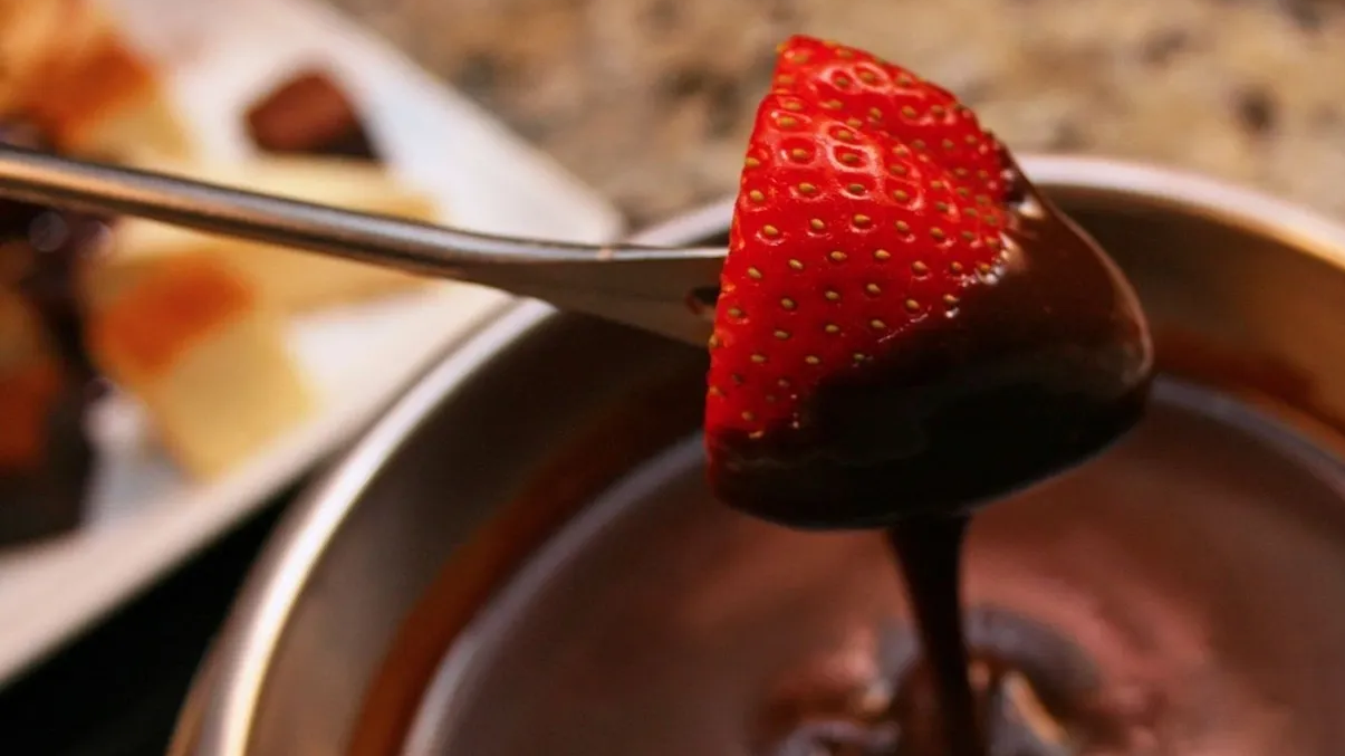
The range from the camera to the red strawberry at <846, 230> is 6.7 inches.
